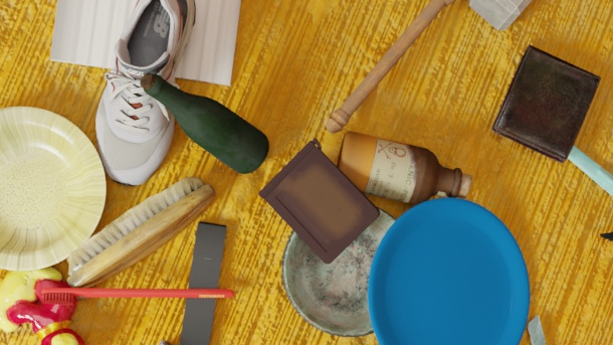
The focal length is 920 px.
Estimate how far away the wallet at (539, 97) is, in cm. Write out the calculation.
Opposite edges: (567, 61), (528, 147)
Real span across the line of sight ~ 11.4 cm
Span in pixels = sqrt((567 - 528)**2 + (147 - 61)**2) = 94 px
Depth = focal length * real span / span in pixels = 920 * 11.4 / 94 = 111.6 cm
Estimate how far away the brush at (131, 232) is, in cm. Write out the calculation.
Opposite edges: (67, 280), (210, 185)
Real span across the line of sight ~ 19.6 cm
Span in pixels = sqrt((210 - 67)**2 + (280 - 185)**2) = 172 px
Depth = focal length * real span / span in pixels = 920 * 19.6 / 172 = 104.8 cm
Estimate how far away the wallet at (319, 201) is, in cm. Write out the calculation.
Opposite edges: (285, 165), (355, 239)
Real span across the line of sight ~ 11.6 cm
Span in pixels = sqrt((355 - 285)**2 + (239 - 165)**2) = 102 px
Depth = focal length * real span / span in pixels = 920 * 11.6 / 102 = 104.6 cm
